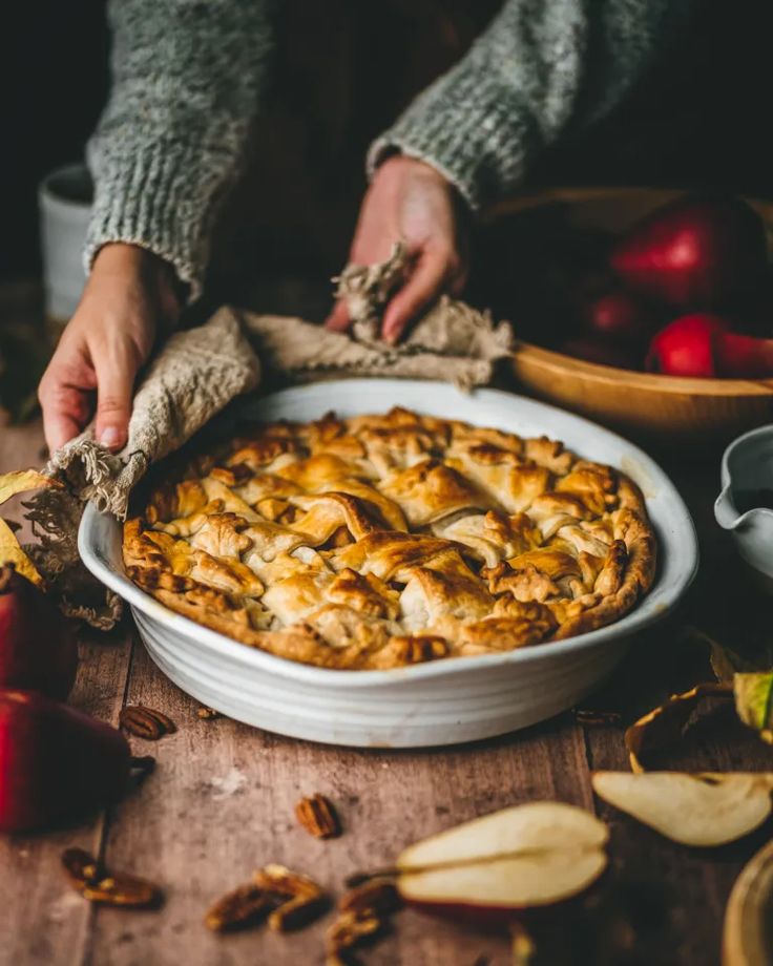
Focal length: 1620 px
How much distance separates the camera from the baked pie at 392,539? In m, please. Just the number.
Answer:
0.746
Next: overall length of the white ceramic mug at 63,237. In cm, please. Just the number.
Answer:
10.1
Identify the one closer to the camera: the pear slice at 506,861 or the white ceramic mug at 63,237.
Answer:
pear slice
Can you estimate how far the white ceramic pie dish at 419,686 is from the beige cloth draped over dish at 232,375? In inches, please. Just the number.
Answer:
9.7
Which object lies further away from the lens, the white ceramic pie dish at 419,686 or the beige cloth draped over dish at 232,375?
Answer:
beige cloth draped over dish
